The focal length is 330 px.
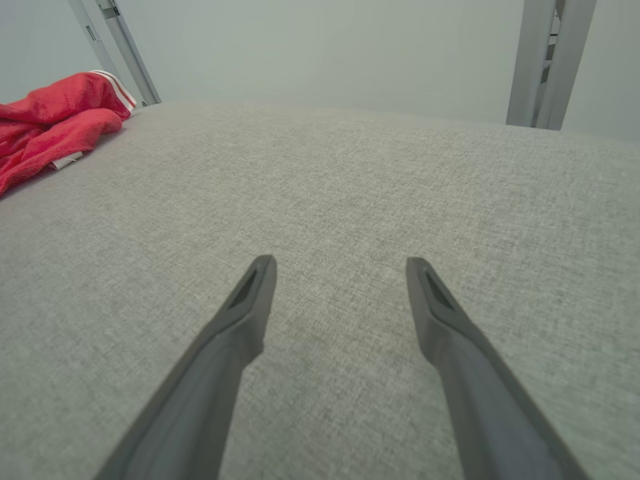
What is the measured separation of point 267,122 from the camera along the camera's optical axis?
0.296m

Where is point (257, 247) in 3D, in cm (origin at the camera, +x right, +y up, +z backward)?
(-3.0, -0.3, -15.8)

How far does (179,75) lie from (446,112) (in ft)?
2.333

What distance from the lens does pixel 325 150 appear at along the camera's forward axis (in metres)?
0.228

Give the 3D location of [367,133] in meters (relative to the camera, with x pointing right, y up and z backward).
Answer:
(0.035, 0.079, -0.243)

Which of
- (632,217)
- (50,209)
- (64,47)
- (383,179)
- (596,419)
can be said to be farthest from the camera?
(64,47)

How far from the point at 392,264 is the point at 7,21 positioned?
98.6cm

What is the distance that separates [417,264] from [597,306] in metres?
0.063

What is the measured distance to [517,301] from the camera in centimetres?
11.0

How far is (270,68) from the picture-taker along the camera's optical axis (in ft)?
2.255

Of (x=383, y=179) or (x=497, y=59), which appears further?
(x=497, y=59)

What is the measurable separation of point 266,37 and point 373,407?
72.3cm

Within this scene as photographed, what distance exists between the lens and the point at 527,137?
20.3 centimetres

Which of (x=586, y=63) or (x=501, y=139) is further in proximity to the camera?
(x=586, y=63)

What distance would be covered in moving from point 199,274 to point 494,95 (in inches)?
20.08

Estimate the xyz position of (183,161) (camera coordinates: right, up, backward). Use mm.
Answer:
(-104, 60, -255)

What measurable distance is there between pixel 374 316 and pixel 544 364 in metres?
0.053

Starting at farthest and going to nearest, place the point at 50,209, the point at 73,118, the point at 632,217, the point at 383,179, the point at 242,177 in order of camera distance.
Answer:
1. the point at 73,118
2. the point at 50,209
3. the point at 242,177
4. the point at 383,179
5. the point at 632,217

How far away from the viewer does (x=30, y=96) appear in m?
0.338

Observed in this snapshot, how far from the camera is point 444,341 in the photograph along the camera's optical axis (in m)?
0.078

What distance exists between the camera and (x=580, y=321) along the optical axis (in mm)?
101

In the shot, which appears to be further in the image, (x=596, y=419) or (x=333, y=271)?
(x=333, y=271)

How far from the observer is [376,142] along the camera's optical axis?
0.229 m
